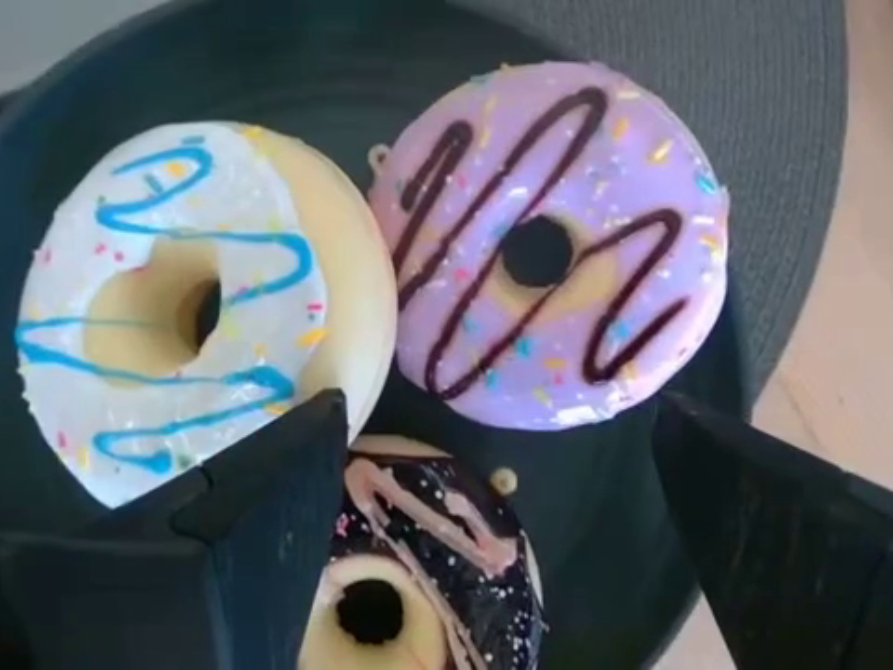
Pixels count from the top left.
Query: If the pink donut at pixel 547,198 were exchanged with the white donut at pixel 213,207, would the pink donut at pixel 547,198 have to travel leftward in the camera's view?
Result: Yes.
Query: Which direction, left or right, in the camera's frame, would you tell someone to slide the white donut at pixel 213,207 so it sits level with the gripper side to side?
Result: Right.
